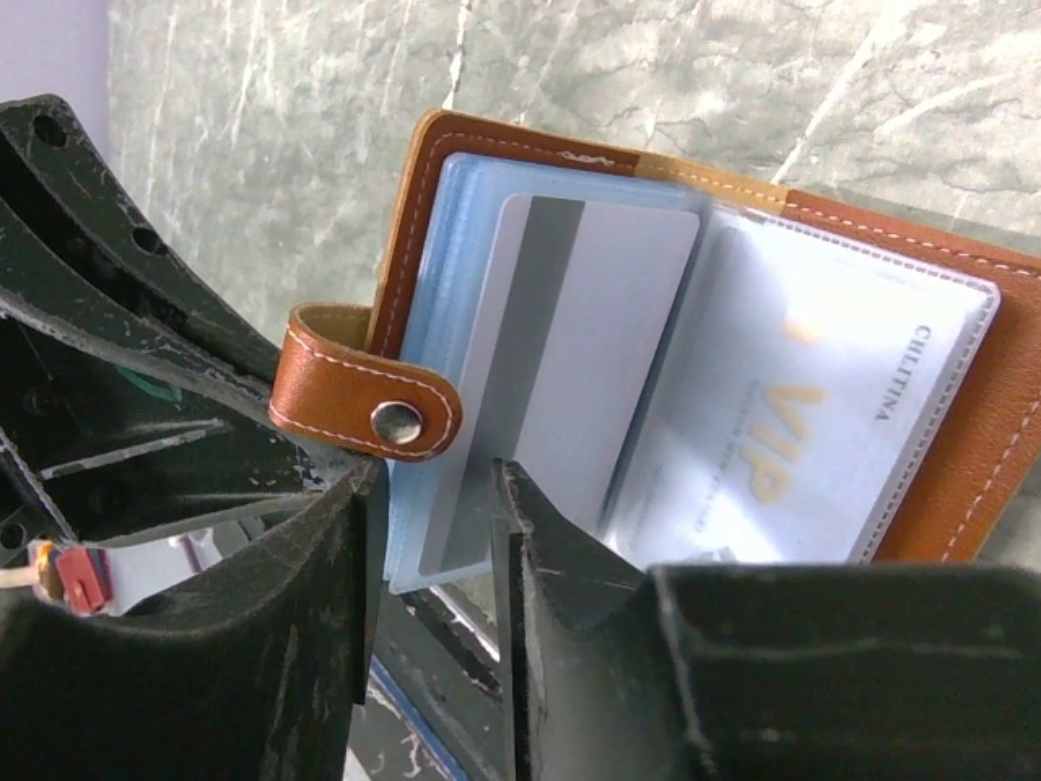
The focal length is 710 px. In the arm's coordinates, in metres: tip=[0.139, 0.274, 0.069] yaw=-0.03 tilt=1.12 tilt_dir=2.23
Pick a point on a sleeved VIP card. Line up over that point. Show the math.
Sleeved VIP card: at (805, 407)
Where the gripper would land: (452, 473)
Offset right in the image ~ 0.052 m
Offset up in the image ~ 0.016 m
Image right, in the arm's axes = (cos(yaw), sin(yaw)) = (cos(-0.03), sin(-0.03)) = (1.000, -0.030)
Image up, in the arm's axes = (-sin(yaw), cos(yaw)) = (0.030, 1.000)
Move = offset right * image right + offset up * image up = 0.052 * (1.000, -0.030) + 0.016 * (0.030, 1.000) = (0.052, 0.014) m
Target = tip + move = (0.139, 0.274) + (0.052, 0.014) = (0.191, 0.288) m
Distance to move = sqrt(0.052**2 + 0.014**2) = 0.054 m
Lined up to begin with (within 0.02 m)? 0.054 >= 0.02, so no
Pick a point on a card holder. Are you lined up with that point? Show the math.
Card holder: at (1015, 326)
Where the gripper would land: (452, 473)
Offset right in the image ~ 0.083 m
Offset up in the image ~ 0.033 m
Image right, in the arm's axes = (cos(yaw), sin(yaw)) = (cos(-0.03), sin(-0.03)) = (1.000, -0.030)
Image up, in the arm's axes = (-sin(yaw), cos(yaw)) = (0.030, 1.000)
Move = offset right * image right + offset up * image up = 0.083 * (1.000, -0.030) + 0.033 * (0.030, 1.000) = (0.084, 0.031) m
Target = tip + move = (0.139, 0.274) + (0.084, 0.031) = (0.223, 0.305) m
Distance to move = sqrt(0.084**2 + 0.031**2) = 0.090 m
Lined up (within 0.02 m)? 0.090 >= 0.02, so no
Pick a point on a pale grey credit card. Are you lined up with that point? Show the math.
Pale grey credit card: at (576, 350)
Where the gripper would land: (452, 473)
Offset right in the image ~ 0.013 m
Offset up in the image ~ 0.026 m
Image right, in the arm's axes = (cos(yaw), sin(yaw)) = (cos(-0.03), sin(-0.03)) = (1.000, -0.030)
Image up, in the arm's axes = (-sin(yaw), cos(yaw)) = (0.030, 1.000)
Move = offset right * image right + offset up * image up = 0.013 * (1.000, -0.030) + 0.026 * (0.030, 1.000) = (0.014, 0.026) m
Target = tip + move = (0.139, 0.274) + (0.014, 0.026) = (0.153, 0.300) m
Distance to move = sqrt(0.014**2 + 0.026**2) = 0.030 m
Lined up (within 0.02 m)? 0.030 >= 0.02, so no
